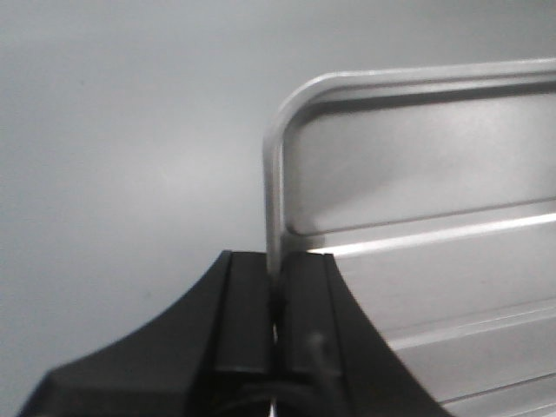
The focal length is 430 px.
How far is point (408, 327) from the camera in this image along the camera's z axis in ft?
0.550

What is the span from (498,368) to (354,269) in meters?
0.081

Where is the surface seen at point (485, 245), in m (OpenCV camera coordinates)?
(0.081, 0.021, 0.162)

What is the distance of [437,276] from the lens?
16.3 cm

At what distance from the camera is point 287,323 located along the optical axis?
0.087m

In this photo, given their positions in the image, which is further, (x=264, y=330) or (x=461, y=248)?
(x=461, y=248)

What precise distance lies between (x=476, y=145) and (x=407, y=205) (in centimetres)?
3.0

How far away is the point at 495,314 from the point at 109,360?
0.521 ft

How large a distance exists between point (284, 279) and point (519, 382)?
14.0 cm

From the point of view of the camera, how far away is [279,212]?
0.121 metres

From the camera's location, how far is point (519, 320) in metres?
0.175

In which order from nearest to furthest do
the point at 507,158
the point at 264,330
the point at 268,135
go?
the point at 264,330 < the point at 268,135 < the point at 507,158

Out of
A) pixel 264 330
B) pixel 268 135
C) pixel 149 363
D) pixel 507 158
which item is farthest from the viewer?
pixel 507 158

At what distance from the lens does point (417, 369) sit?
0.170 meters

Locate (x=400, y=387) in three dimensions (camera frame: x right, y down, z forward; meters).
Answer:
(0.021, 0.031, 0.068)

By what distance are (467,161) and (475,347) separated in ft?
0.257

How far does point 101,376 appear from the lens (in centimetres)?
6.2

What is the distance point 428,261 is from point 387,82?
7.1 centimetres

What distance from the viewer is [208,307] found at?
3.45 inches

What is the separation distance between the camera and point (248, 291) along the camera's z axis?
10.1cm

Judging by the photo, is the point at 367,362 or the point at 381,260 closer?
the point at 367,362

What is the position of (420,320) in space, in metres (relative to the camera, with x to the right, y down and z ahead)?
(0.059, 0.051, 0.168)

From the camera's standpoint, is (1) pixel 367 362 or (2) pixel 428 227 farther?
(2) pixel 428 227
